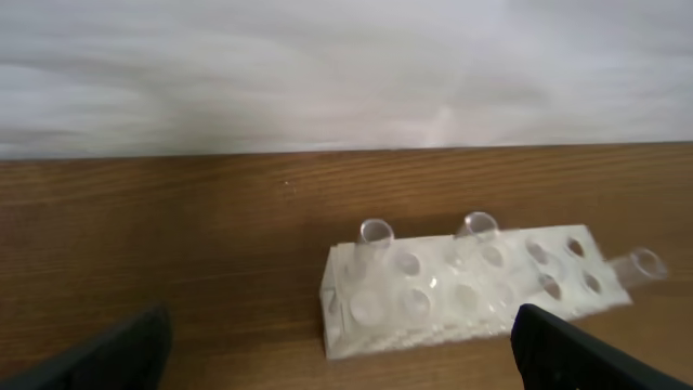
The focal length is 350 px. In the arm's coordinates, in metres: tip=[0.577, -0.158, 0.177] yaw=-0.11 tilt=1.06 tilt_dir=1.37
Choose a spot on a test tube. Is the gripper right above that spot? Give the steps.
Test tube: at (643, 264)
Where the gripper would land: (308, 387)
Gap right in the picture ≈ 0.319 m
Gap up in the picture ≈ 0.124 m
Picture right, in the arm's axes = (cos(yaw), sin(yaw)) = (cos(-0.11), sin(-0.11)) = (0.994, -0.110)
Picture up, in the arm's axes = (-sin(yaw), cos(yaw)) = (0.110, 0.994)
Move = gap right × picture right + gap up × picture up = 0.319 × (0.994, -0.110) + 0.124 × (0.110, 0.994) = (0.331, 0.088) m
New position = tip + move = (0.577, -0.158) + (0.331, 0.088) = (0.908, -0.070) m
Length of the move = √(0.331² + 0.088²) = 0.342 m
Lined up (within 0.02 m)? 0.342 ≥ 0.02, so no
